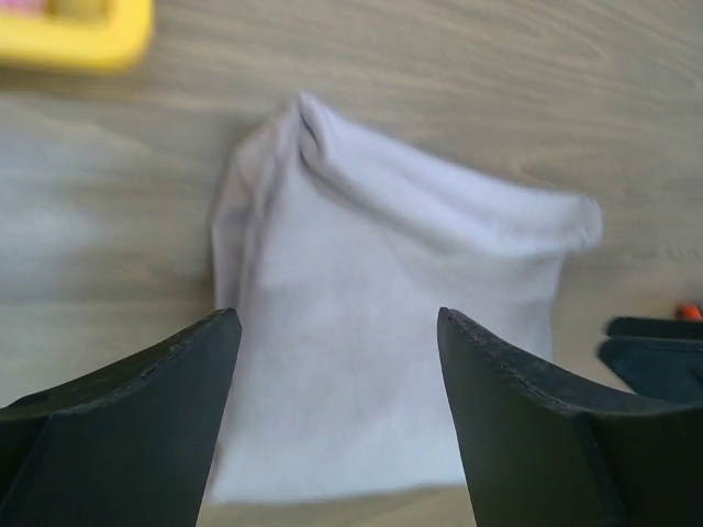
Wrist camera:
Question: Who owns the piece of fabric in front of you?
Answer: I can't tell that from the photo.

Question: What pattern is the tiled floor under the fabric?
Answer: It's not tiled; it looks like wood grain.

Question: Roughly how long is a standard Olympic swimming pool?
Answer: An Olympic swimming pool is 50 metres long.

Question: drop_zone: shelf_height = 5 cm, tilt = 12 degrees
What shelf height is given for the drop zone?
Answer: The shelf height given for the drop zone is 5 cm.

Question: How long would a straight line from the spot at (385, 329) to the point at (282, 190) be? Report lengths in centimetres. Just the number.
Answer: 10.4

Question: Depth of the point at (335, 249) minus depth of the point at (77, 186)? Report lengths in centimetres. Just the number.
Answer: 5.0

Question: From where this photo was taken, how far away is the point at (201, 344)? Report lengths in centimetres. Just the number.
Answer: 11.5

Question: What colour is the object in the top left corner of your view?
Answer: Mostly yellow.

